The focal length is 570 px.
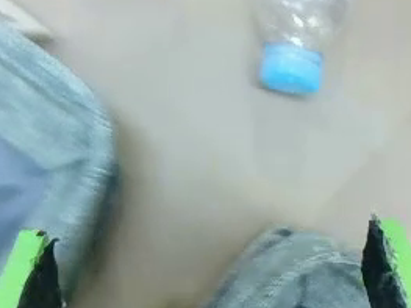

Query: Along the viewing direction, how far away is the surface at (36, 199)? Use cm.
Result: 29.0
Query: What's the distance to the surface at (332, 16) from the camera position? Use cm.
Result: 28.5
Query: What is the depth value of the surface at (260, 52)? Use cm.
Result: 31.2
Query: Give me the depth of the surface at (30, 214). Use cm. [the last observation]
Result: 29.0
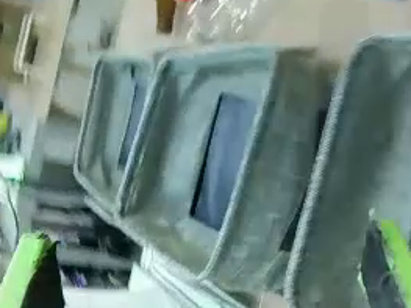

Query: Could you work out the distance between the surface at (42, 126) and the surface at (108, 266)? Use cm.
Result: 70.6
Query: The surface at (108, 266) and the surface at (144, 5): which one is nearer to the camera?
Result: surface at (144, 5)
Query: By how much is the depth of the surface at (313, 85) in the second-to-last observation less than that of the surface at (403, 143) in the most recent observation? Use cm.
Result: 15.8
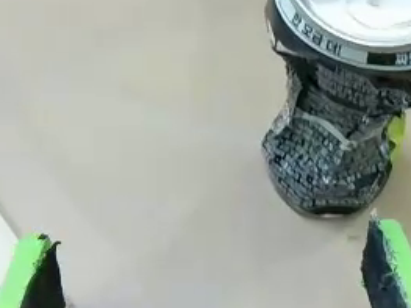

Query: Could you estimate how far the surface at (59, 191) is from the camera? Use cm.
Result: 26.7
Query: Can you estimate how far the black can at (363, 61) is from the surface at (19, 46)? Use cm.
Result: 23.3
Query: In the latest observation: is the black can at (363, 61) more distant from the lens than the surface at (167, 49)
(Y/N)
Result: N
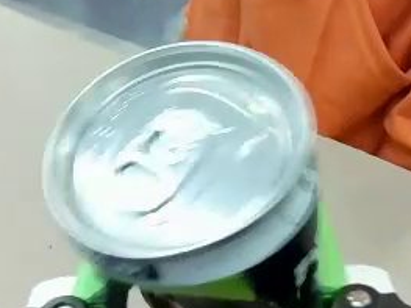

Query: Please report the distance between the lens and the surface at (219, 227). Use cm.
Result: 9.8
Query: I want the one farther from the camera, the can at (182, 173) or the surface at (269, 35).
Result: surface at (269, 35)
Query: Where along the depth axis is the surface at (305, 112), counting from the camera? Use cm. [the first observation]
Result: 31.3
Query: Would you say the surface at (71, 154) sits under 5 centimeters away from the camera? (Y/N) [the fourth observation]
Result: N
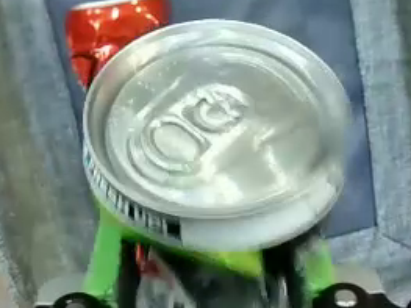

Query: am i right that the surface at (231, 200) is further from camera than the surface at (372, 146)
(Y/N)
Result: N
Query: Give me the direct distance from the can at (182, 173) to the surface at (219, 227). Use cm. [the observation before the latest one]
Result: 1.4
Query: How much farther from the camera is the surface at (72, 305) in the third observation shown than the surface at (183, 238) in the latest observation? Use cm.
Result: 12.0
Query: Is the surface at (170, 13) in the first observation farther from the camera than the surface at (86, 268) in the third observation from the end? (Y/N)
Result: Y
